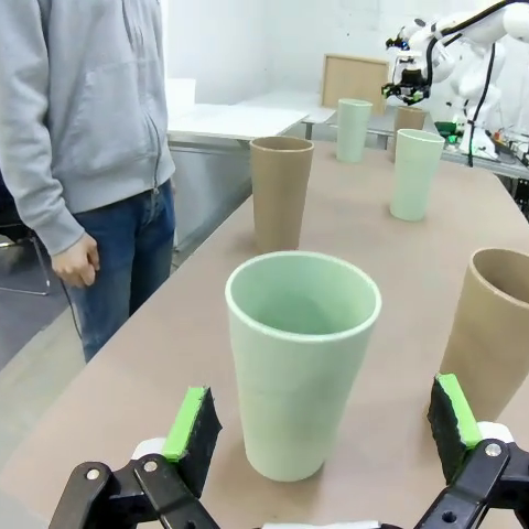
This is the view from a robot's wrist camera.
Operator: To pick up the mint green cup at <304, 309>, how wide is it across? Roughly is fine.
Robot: 7 centimeters
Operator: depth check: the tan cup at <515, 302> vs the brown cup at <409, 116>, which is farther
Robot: The brown cup
